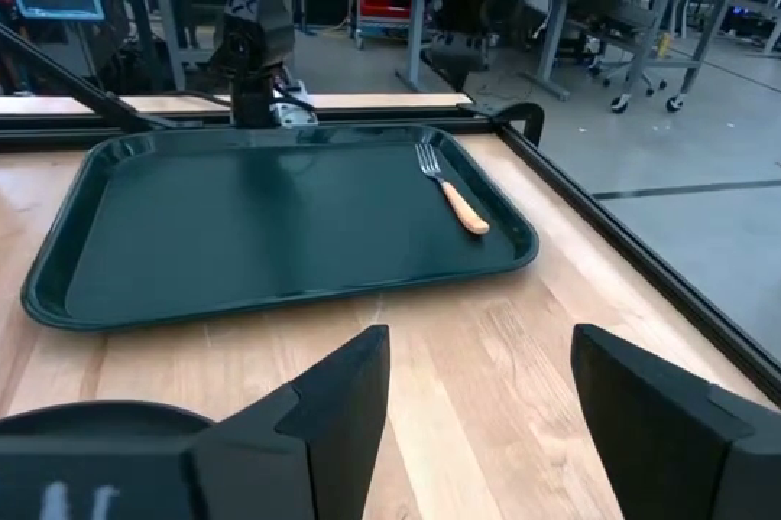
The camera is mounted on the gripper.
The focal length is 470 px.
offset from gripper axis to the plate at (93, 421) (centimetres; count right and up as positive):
[-21.4, -12.9]
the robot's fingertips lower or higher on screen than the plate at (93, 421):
higher
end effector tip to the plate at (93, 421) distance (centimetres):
28.0
